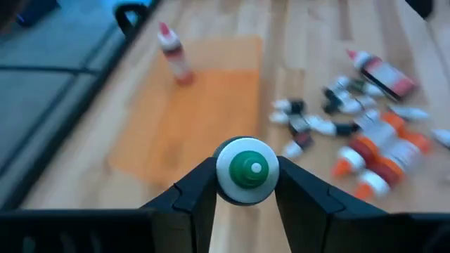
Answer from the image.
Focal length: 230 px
1. Would pulling the bottle at (167,37) toward the white cap at (292,150) mean dragging it to the left in the image?
No
2. Which side of the bottle at (167,37), left or right from the camera's view, is nearer to the white cap at (292,150) for a hand to reach in?
Right
